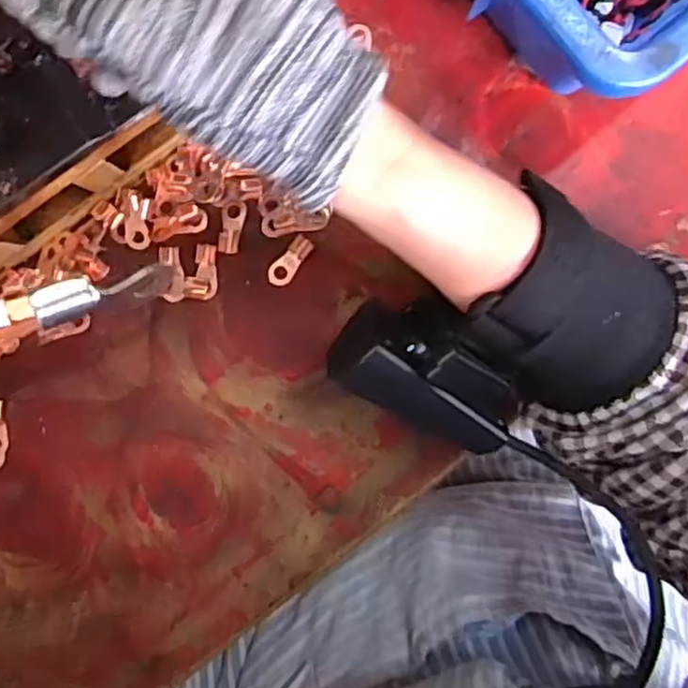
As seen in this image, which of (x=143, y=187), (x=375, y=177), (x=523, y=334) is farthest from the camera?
(x=143, y=187)

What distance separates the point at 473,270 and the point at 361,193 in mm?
51

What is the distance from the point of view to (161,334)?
0.32 meters

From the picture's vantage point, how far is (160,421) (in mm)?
322

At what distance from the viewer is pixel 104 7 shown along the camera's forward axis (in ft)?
0.56

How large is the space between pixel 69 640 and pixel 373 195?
0.837 feet

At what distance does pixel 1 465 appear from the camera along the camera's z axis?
0.32 m

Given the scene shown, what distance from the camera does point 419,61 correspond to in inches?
12.32

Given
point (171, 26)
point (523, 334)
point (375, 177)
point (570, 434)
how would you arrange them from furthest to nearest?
point (570, 434)
point (523, 334)
point (375, 177)
point (171, 26)

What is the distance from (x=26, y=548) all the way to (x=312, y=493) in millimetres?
135

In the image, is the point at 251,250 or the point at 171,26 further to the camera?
the point at 251,250

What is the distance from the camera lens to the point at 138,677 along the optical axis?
32.8 centimetres

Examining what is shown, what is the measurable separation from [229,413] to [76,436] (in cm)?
7.2

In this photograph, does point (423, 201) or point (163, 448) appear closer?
point (423, 201)

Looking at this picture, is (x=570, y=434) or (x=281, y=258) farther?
(x=281, y=258)

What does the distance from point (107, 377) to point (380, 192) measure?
0.583ft

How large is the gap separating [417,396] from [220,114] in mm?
129

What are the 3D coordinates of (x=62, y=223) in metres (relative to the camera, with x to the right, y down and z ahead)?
(-0.128, -0.055, 0.304)

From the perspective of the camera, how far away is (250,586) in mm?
326

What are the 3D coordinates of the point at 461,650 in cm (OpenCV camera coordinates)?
(6.0, 16.0, 40.0)

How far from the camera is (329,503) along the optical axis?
1.066 feet

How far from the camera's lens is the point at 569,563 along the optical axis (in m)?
0.43

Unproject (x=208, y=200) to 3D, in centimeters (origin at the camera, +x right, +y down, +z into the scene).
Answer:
(-6.3, -6.7, 31.5)
